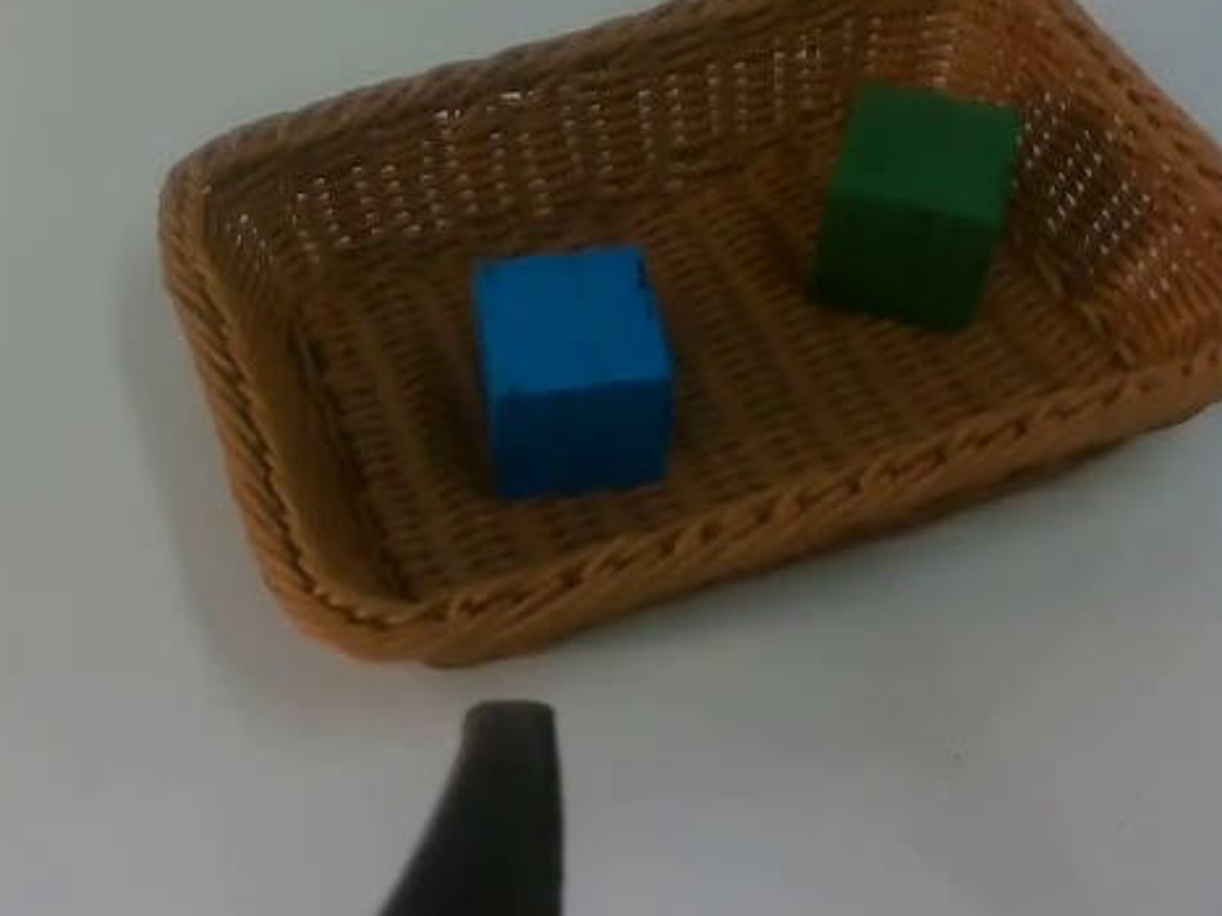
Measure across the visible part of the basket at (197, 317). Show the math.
Physical size: about 29.4 cm
Edges: (221, 447), (1162, 94)
Apparent size = sqrt((1162 - 221)^2 + (447 - 94)^2) = 1005 px
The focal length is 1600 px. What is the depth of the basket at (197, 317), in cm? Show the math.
Distance from the camera = focal length * physical size / apparent size = 1600 * 29.4 / 1005 = 46.8 cm
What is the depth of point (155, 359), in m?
0.518
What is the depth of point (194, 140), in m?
0.583
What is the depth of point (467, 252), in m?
0.525
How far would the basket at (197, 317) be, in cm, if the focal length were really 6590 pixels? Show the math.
Distance from the camera = focal length * physical size / apparent size = 6590 * 29.4 / 1005 = 192.8 cm
